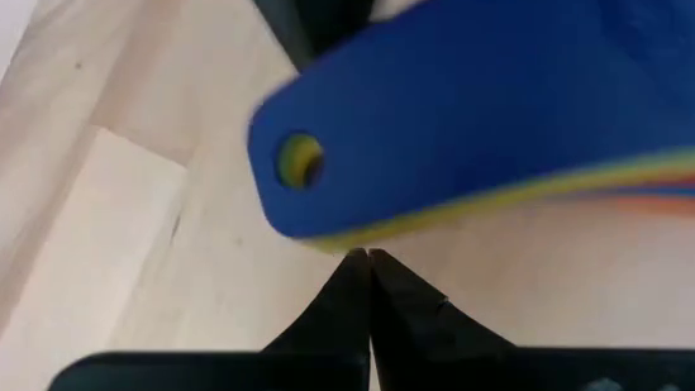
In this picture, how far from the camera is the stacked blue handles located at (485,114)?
0.064m
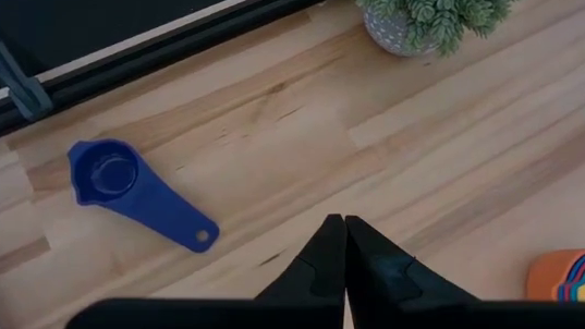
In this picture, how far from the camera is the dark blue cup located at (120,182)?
0.310m
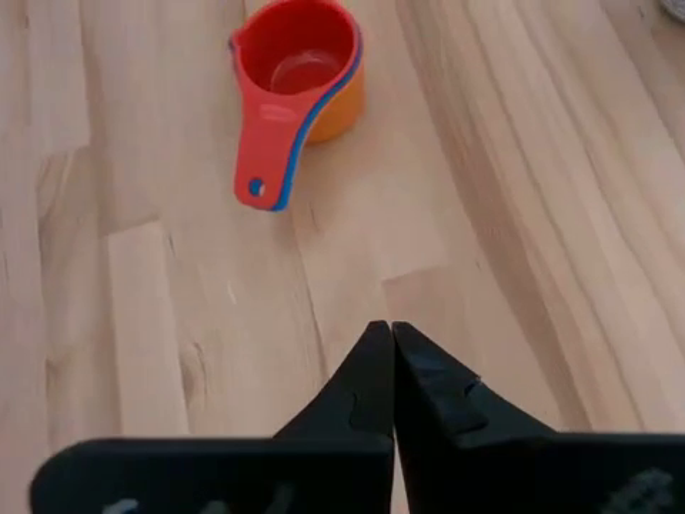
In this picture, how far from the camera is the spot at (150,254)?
0.322m
